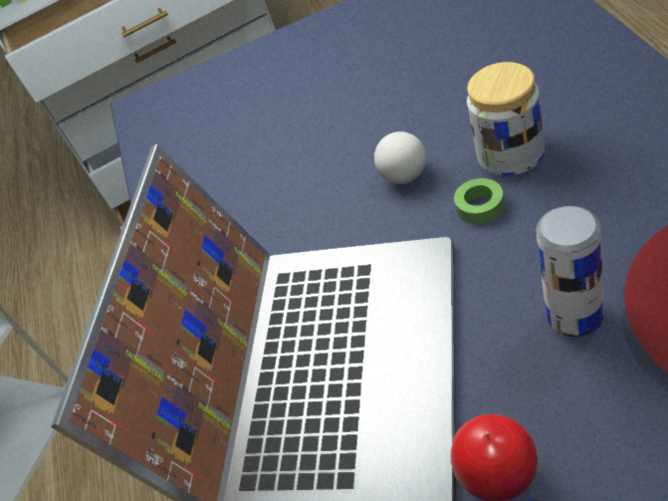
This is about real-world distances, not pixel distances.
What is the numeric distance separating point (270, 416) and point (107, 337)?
7.62 inches

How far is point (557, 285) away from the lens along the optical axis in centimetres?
71.3

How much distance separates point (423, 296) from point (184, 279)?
9.77 inches

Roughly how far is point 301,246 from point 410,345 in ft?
0.702

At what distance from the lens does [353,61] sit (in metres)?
1.170

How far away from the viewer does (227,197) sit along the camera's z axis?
3.420 feet

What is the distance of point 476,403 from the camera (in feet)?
2.457

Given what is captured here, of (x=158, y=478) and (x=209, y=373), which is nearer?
(x=158, y=478)

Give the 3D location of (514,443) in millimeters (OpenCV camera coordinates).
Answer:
(146, 157, 647)

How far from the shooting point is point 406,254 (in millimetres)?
878

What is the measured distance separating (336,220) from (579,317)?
32.9 centimetres

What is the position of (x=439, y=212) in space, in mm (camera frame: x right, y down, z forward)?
(122, -44, 923)

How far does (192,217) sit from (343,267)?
0.587 ft

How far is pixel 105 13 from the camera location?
1683 mm

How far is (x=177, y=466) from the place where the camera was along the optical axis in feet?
2.296

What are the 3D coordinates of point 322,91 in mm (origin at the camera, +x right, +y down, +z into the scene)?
(-17, -230, 1142)

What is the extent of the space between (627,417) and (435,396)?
16.9 cm

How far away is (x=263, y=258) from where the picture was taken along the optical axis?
3.012ft

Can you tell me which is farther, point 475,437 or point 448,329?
point 448,329

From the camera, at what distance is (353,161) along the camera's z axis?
1.022 meters
